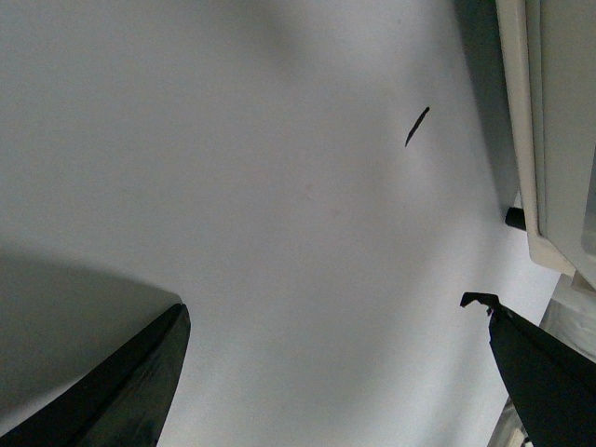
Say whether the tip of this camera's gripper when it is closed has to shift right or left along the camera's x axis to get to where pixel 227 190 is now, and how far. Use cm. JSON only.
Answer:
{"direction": "left", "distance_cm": 2.7}

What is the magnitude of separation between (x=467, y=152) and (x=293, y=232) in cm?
13.3

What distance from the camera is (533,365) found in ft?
0.267

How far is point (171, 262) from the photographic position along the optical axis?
0.305ft

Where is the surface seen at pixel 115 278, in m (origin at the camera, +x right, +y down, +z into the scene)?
(-0.041, 0.011, 0.084)

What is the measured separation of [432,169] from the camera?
6.94 inches

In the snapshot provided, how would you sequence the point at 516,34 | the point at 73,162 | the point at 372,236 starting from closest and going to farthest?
the point at 73,162 → the point at 516,34 → the point at 372,236

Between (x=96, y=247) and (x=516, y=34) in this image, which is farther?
(x=516, y=34)

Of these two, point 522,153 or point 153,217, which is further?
point 522,153

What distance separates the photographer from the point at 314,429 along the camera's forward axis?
0.547 feet

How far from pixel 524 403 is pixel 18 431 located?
0.101 m

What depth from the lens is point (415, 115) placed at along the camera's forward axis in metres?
0.150

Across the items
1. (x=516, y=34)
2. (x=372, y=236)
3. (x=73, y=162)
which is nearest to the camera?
(x=73, y=162)

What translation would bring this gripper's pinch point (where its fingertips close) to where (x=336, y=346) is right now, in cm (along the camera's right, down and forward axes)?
(0.8, 3.0, 5.9)

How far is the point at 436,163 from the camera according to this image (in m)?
0.177

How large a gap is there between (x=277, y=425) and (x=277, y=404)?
1.0cm

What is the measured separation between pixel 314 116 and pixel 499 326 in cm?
7.6

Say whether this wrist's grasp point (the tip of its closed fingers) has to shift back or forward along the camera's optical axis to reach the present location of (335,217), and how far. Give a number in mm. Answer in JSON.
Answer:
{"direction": "forward", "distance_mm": 31}

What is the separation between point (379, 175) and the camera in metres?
0.145

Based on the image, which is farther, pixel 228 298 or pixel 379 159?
pixel 379 159

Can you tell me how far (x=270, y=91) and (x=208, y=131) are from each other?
0.068 feet

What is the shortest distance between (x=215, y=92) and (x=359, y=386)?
6.39 inches

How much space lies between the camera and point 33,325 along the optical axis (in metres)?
0.075

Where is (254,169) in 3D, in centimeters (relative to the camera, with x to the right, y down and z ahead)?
(-1.2, -1.6, 10.1)

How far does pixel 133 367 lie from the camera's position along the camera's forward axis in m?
0.074

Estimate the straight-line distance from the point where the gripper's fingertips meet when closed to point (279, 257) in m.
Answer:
0.025

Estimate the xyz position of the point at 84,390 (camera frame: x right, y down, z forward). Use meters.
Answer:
(-0.039, 0.030, 0.068)
